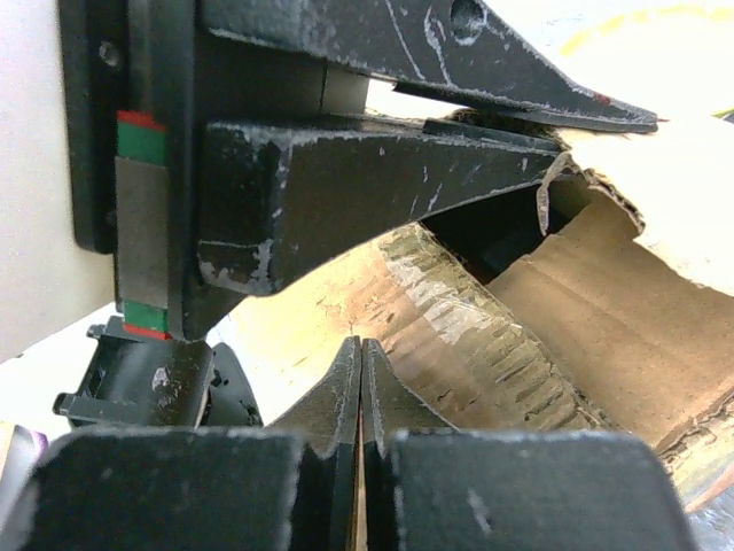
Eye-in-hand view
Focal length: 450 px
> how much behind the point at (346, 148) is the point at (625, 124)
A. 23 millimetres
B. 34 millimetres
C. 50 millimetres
C. 50 millimetres
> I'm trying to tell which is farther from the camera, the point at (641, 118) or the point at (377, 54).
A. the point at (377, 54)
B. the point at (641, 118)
B. the point at (641, 118)
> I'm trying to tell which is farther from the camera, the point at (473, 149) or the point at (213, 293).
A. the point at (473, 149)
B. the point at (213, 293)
A. the point at (473, 149)
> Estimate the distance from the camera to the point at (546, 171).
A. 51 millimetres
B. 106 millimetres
B. 106 millimetres
